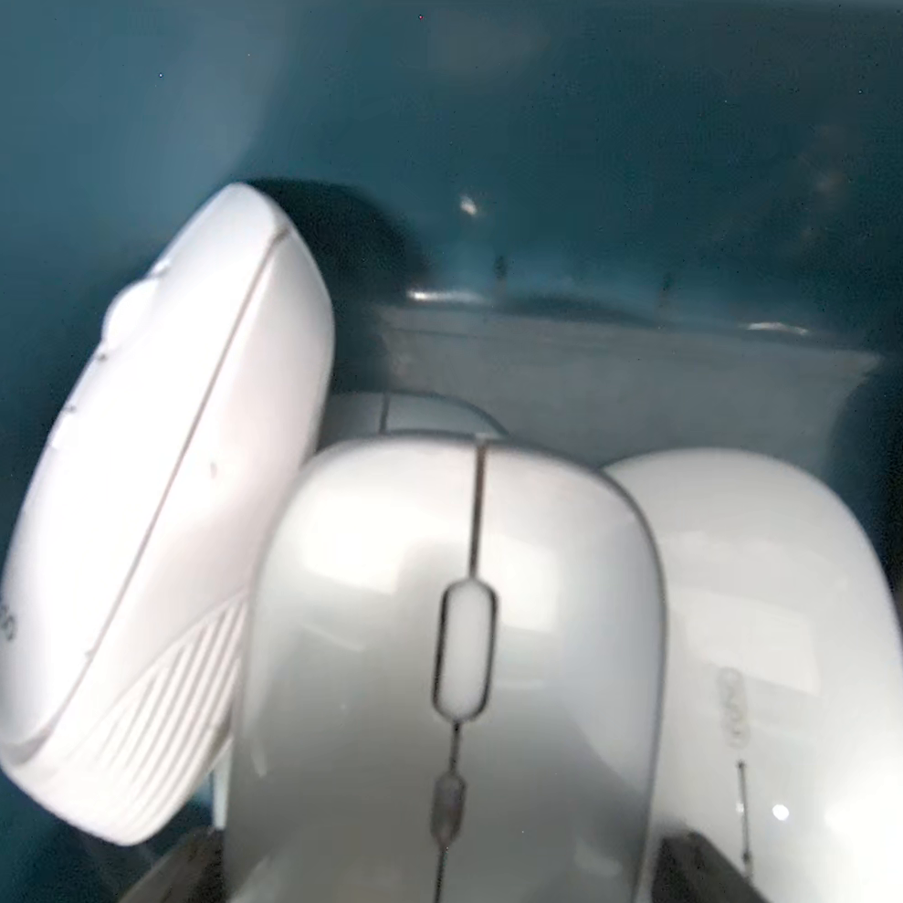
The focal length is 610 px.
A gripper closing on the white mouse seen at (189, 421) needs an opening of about 3.1 centimetres.
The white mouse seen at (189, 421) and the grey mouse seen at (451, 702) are 5.1 centimetres apart.
